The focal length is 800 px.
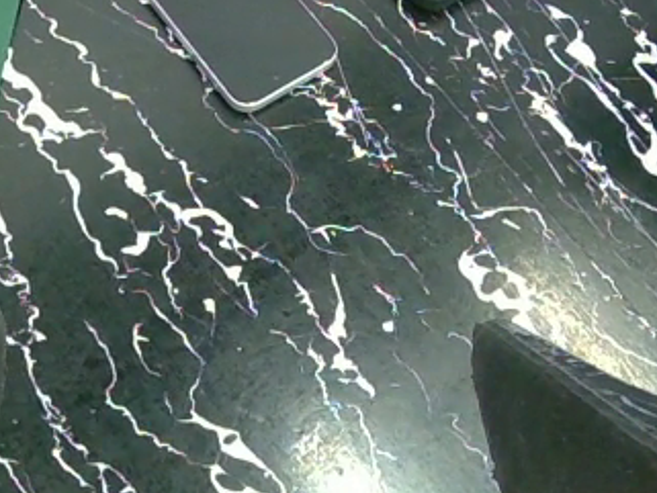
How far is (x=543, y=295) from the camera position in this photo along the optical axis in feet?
1.410

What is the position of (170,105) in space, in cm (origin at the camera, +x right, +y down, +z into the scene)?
(-8.6, -7.7, 42.7)

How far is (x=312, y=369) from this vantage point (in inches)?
15.53

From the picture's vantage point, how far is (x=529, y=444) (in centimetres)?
12.4

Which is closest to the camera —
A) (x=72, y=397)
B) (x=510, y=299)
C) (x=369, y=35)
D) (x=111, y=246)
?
(x=72, y=397)

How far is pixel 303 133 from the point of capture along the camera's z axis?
1.430 feet

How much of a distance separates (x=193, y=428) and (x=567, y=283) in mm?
210

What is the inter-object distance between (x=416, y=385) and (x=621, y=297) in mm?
124

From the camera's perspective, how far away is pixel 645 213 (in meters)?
0.457

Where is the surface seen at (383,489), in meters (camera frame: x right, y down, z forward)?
(0.025, 0.115, 0.382)

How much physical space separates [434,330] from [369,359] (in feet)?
0.124

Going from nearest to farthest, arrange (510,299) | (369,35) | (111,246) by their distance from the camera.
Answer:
1. (111,246)
2. (510,299)
3. (369,35)

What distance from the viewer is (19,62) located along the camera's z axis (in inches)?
16.53

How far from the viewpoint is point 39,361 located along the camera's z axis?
0.371 meters

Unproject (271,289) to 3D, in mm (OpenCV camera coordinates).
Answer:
(-30, 22, 404)

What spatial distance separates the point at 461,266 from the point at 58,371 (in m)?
0.211

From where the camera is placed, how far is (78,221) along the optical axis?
0.397m

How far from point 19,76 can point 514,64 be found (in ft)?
0.923

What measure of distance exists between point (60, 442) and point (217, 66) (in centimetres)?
21.1

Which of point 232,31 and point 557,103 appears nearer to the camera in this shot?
point 232,31

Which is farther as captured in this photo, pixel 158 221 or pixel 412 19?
pixel 412 19

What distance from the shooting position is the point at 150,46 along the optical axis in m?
0.437

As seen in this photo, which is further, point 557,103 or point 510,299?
point 557,103
